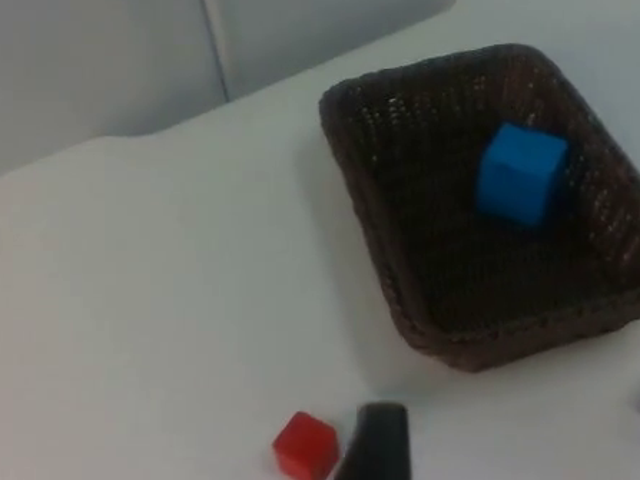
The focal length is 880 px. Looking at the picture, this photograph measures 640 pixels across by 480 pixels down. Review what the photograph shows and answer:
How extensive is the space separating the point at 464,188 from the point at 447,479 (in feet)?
0.815

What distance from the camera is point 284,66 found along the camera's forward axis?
866 mm

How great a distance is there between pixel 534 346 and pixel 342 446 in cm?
13.8

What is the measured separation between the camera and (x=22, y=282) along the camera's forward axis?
68.3 cm

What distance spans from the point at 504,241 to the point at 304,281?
15.1 cm

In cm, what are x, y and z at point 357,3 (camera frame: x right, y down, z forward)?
(3.7, -23.5, 87.0)

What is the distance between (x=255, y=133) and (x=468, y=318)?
0.289 m

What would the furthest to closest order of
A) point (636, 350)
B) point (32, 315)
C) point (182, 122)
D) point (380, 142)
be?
point (182, 122)
point (380, 142)
point (32, 315)
point (636, 350)

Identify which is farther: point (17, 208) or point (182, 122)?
point (182, 122)

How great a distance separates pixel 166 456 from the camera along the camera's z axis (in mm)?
560

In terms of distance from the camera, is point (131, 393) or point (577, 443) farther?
point (131, 393)

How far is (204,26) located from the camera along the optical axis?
0.793 meters

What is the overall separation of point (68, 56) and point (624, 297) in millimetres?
488

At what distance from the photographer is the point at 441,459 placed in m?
0.536

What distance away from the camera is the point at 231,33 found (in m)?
0.812

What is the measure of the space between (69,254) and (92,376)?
0.415 feet

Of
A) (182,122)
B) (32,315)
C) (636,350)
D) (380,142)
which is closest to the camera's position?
(636,350)

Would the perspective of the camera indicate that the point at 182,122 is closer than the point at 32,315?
No

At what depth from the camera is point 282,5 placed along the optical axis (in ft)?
2.703

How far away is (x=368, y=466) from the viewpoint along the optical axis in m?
0.125

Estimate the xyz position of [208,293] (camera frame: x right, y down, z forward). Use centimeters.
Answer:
(-8.2, 3.9, 65.4)

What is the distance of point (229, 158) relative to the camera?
0.765m

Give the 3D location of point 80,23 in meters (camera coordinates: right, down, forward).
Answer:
(-0.196, -0.178, 0.732)
